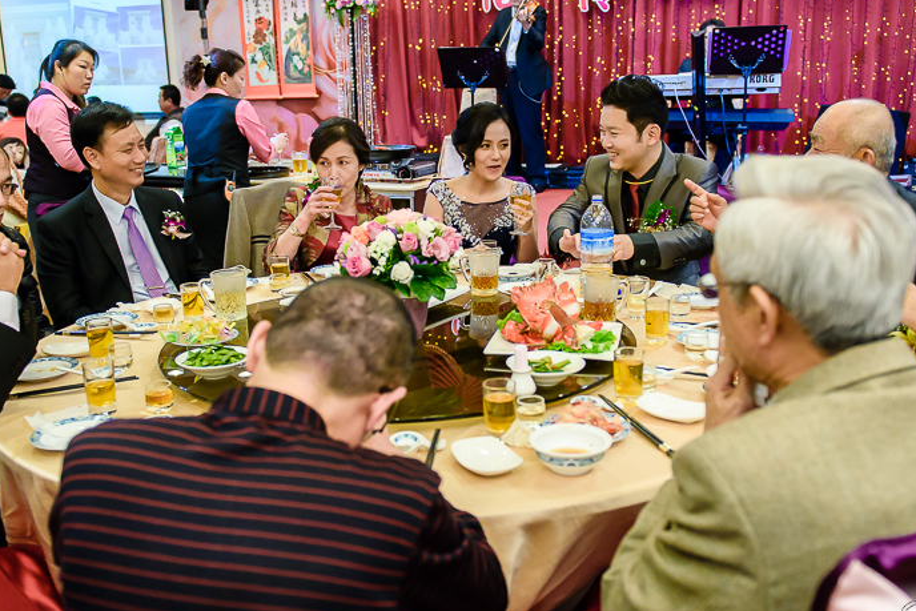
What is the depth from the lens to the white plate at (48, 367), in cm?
205.1
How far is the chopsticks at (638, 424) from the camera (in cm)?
160.5
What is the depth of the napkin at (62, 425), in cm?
167.3
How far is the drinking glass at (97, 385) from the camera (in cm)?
176.6
